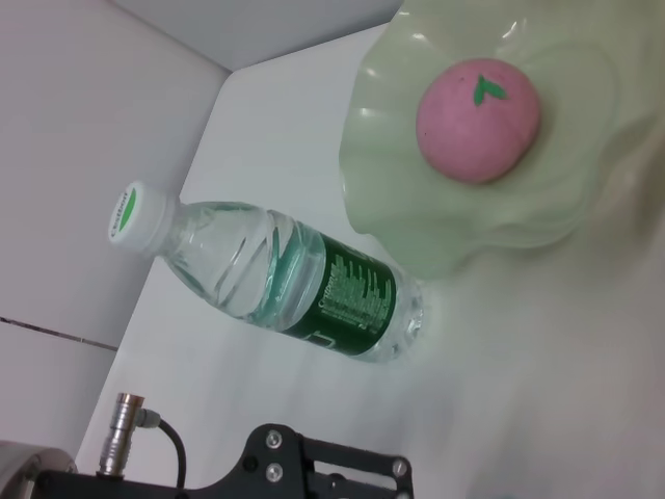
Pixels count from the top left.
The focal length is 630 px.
A straight line from the pink peach at (477, 119) to the pale green fruit plate at (416, 218) would be 7 cm long.
From the image, the width of the pink peach is estimated at 6 cm.
